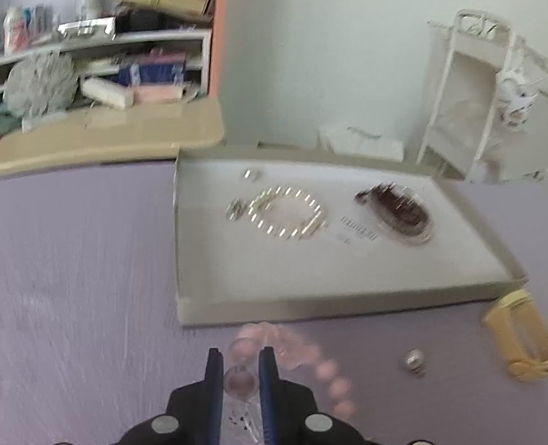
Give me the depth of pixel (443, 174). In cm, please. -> about 88.5 centimetres
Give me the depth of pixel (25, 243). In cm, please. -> about 21.9 centimetres
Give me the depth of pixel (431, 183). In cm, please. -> about 38.6 centimetres
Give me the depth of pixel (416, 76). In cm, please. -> about 84.2 centimetres
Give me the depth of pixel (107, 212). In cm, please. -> about 26.5 centimetres
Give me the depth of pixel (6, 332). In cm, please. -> about 15.6 centimetres
